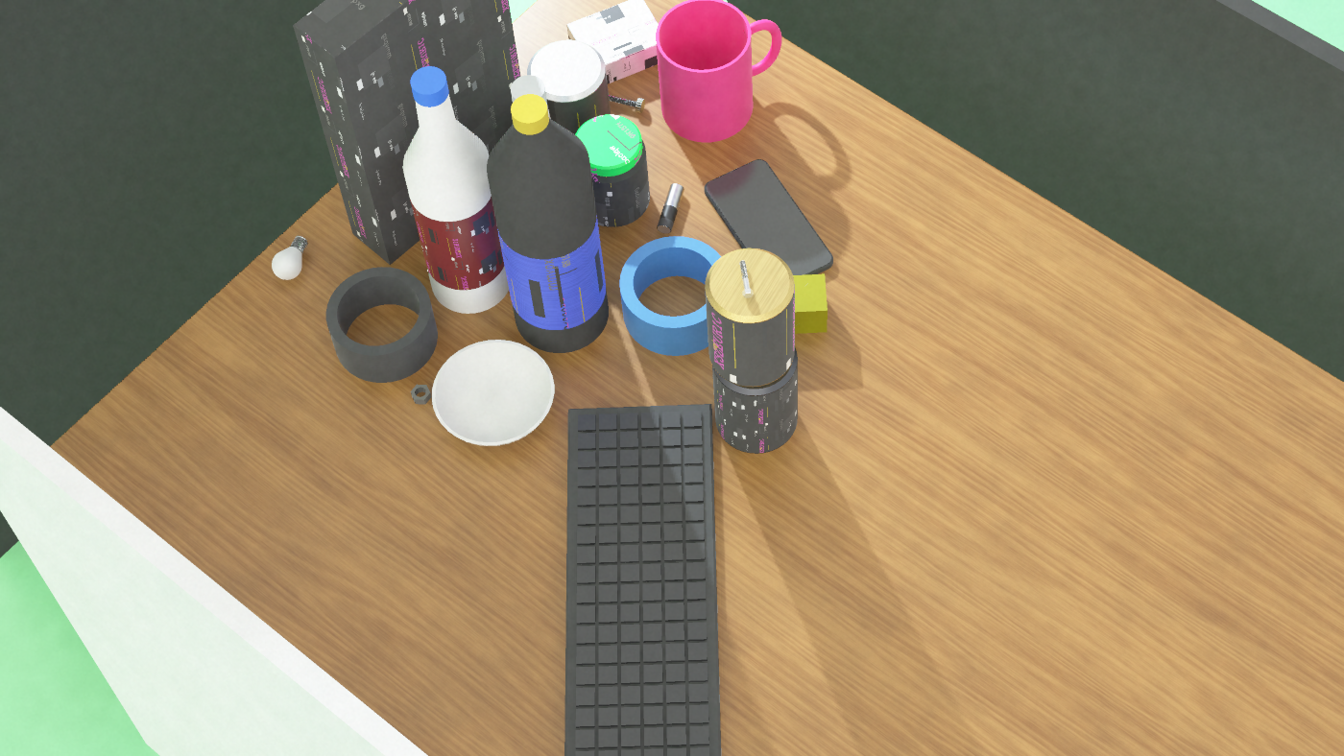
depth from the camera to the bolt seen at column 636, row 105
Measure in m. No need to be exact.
The z-distance from the camera to the bolt seen at column 636, row 105 is 2.3 m.
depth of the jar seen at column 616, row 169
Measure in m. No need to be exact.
The z-distance from the camera to the jar seen at column 616, row 169 is 2.1 m.
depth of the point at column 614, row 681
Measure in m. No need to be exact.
The z-distance from the camera to the point at column 614, row 681 is 2.0 m.
